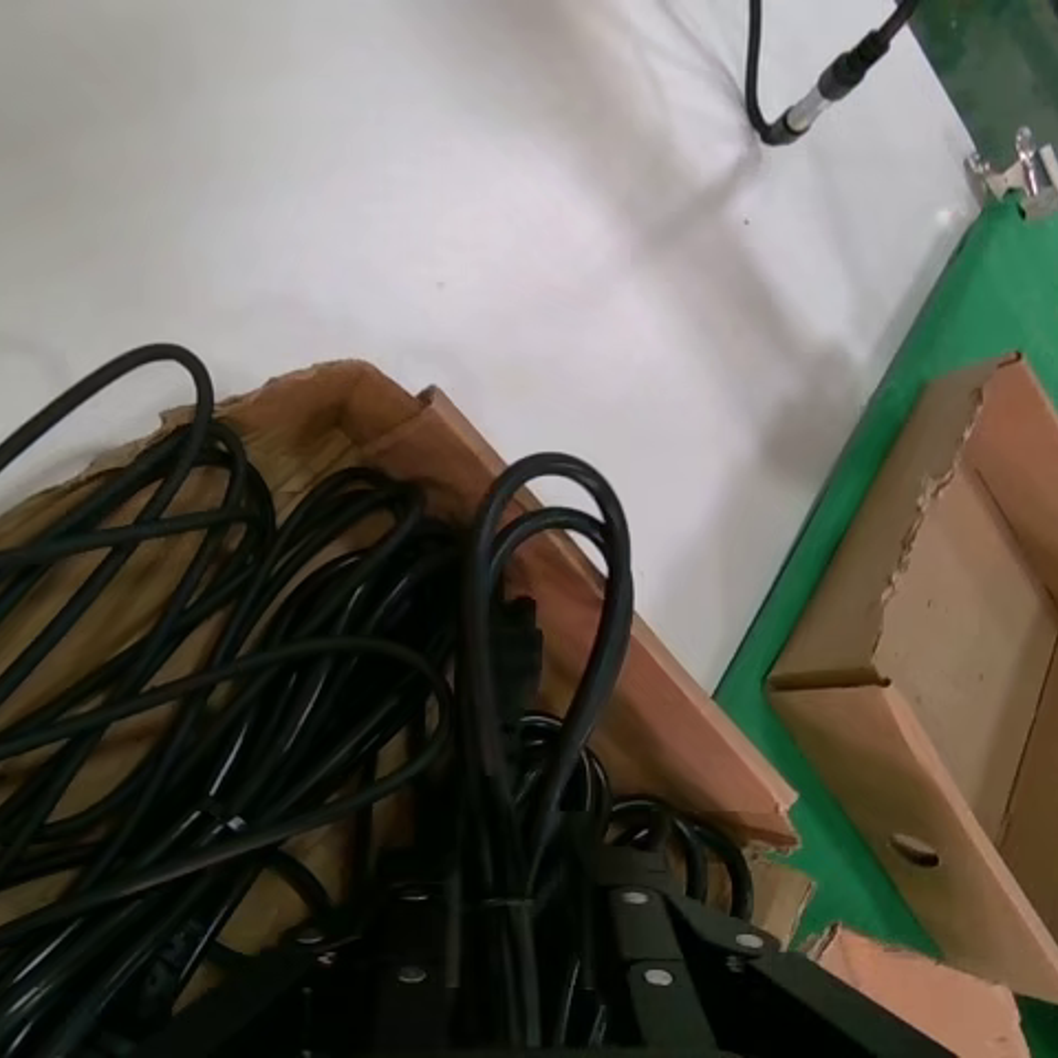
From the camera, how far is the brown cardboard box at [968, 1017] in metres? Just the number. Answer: 0.281
